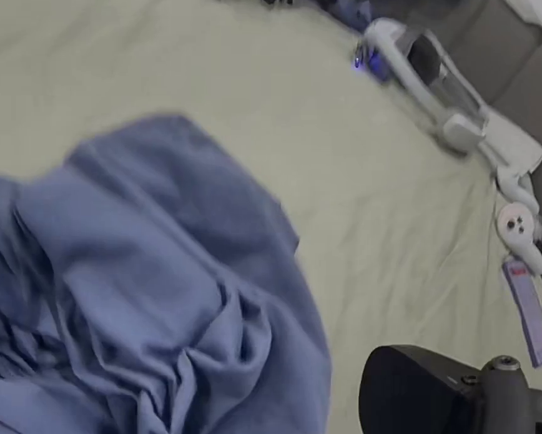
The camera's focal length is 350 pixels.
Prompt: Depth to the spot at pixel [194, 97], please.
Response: 35.3 centimeters

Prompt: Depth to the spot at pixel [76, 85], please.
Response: 28.7 centimeters

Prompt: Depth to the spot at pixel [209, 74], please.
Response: 39.1 centimeters

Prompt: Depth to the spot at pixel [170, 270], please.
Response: 16.9 centimeters

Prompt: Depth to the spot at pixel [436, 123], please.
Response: 56.9 centimeters

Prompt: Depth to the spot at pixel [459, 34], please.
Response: 70.4 centimeters

